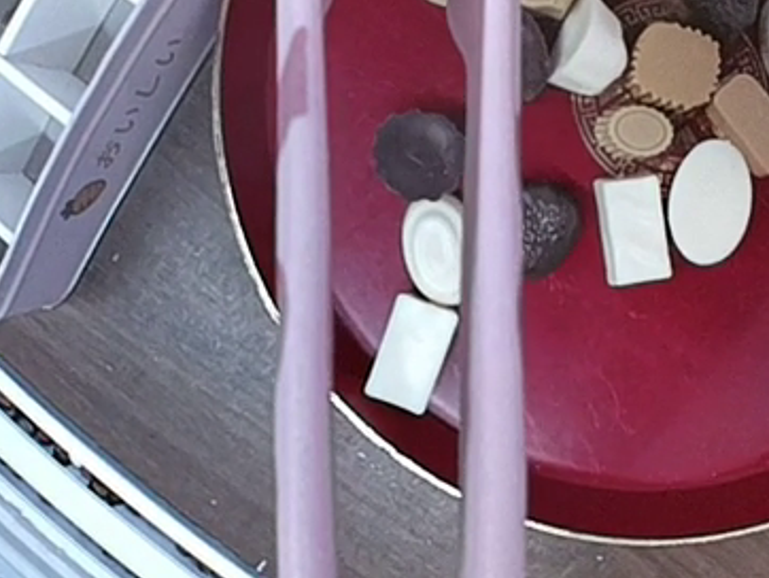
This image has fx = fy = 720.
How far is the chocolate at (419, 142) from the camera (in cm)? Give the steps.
Actual size ~ 2.7 cm
Edges: (419, 111), (419, 198)
Apparent size = 198 - 111 = 87 px
Depth = focal length * actual size / apparent size = 720 * 2.7 / 87 = 22.3 cm
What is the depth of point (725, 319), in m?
0.234
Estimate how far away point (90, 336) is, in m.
0.274
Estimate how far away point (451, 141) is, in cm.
22.2
